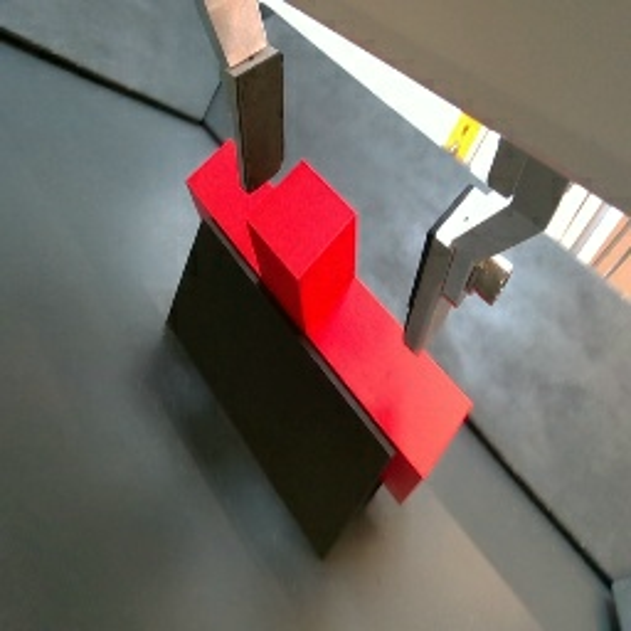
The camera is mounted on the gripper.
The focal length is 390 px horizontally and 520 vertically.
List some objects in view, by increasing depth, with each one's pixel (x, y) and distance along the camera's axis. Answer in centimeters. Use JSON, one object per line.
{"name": "red block", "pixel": [304, 235], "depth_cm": 14.0}
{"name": "black rectangular block", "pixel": [316, 447], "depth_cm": 15.7}

